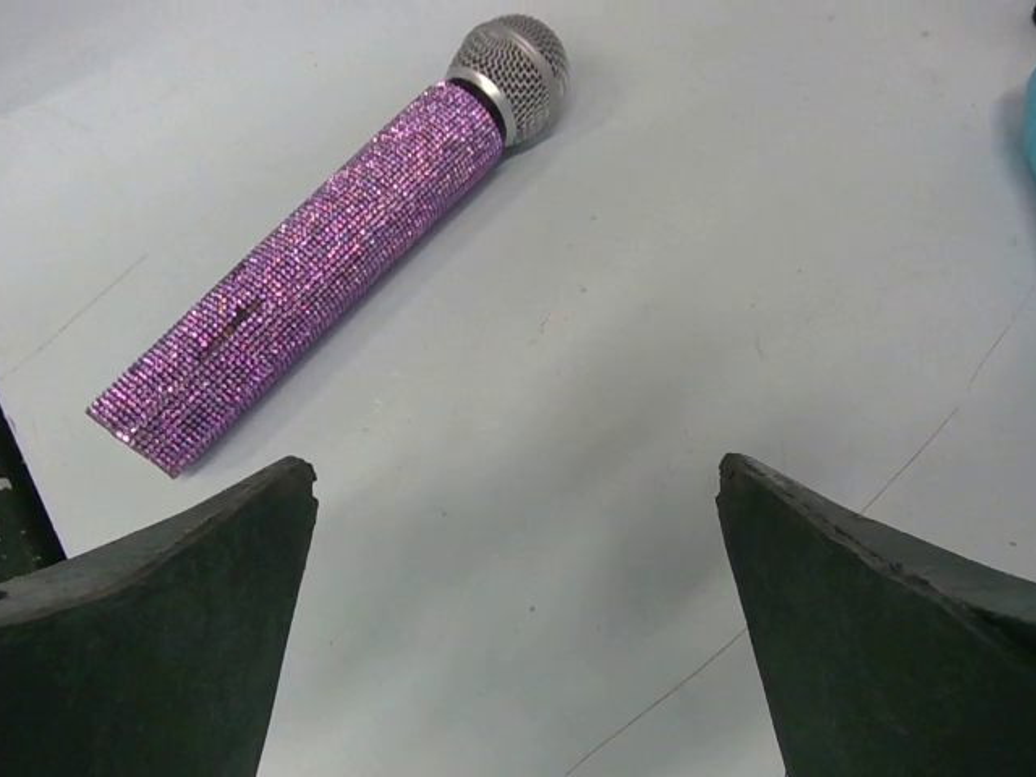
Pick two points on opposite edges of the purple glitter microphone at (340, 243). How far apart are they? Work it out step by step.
Physical size ≈ 3.7 cm
Edges: (303, 205), (375, 279)
Apparent size = √((375 − 303)² + (279 − 205)²) = 103 px
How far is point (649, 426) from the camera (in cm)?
25.2
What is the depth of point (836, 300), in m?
0.277
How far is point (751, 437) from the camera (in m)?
0.249
